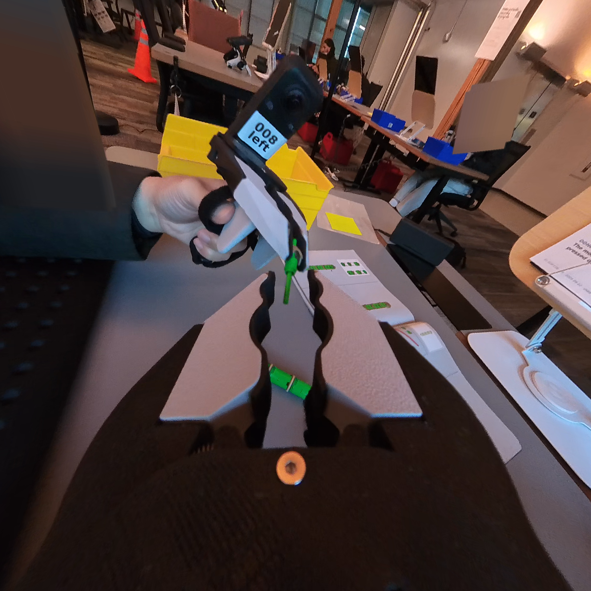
**Question:** Camera-to-point (51,344) range?
**Answer:** Point (51,344) appears at a camera distance of 208 mm.

**Question:** Which is closer: the thin green rod at (287,285), the short green bamboo segment at (289,383)?
**Answer:** Comparing the thin green rod at (287,285) and the short green bamboo segment at (289,383), the smaller distance from the camera belongs to the thin green rod.

**Question:** Estimate the depth separation of point (84,12) relative to point (437,161).
**Answer:** The depth of point (84,12) exceeds that of point (437,161) by 2598 mm.

**Question:** I need to know which is nearer the camera, point (373,154) or point (16,244).
**Answer:** Comparing point (373,154) and point (16,244), the smaller distance from the camera belongs to point (16,244).

**Question:** distance from camera to point (206,251)?
**Answer:** The camera's distance to point (206,251) comes out to 243 mm.

**Question:** Camera-to-point (267,113) range?
**Answer:** Point (267,113) appears at a camera distance of 221 mm.

**Question:** Let me check the distance from the thin green rod at (287,285) to the short green bamboo segment at (289,383).
**Answer:** Measured in 3D, the distance from the thin green rod at (287,285) to the short green bamboo segment at (289,383) is 133 mm.

